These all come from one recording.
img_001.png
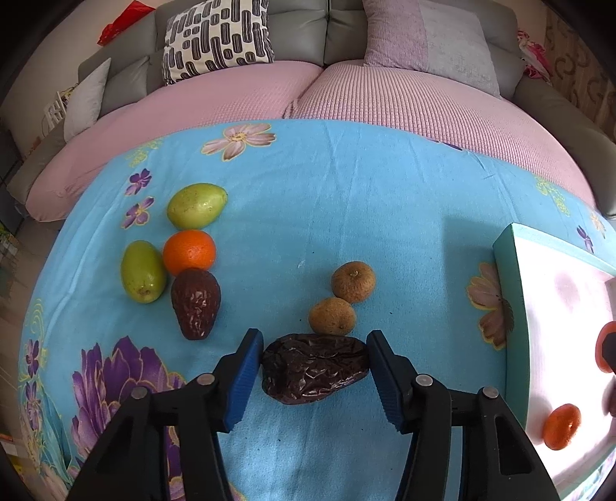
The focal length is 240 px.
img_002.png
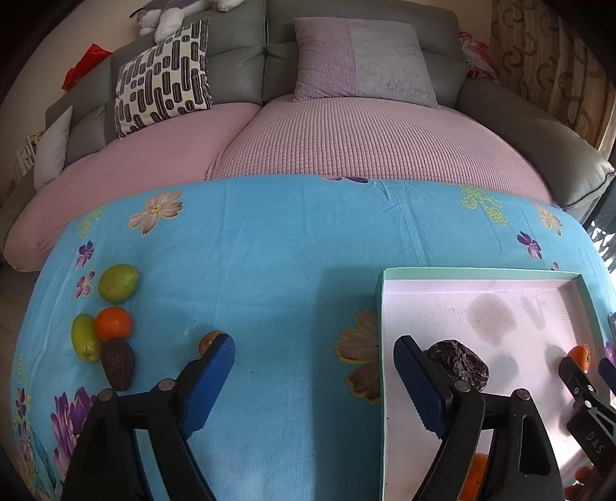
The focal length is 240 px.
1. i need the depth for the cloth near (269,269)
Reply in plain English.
The camera is 20.2 centimeters from the cloth near (269,269).
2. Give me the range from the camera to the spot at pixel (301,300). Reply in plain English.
It's 18.6 centimeters away.
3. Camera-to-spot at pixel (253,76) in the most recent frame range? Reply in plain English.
It's roughly 59.4 centimeters from the lens.
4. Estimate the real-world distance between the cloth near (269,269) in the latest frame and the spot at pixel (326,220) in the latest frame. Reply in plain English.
Roughly 7.8 centimeters.
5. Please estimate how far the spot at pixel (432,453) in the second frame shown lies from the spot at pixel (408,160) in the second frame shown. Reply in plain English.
It comes to 36.7 centimeters.
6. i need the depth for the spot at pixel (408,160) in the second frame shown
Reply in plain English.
31.6 centimeters or so.
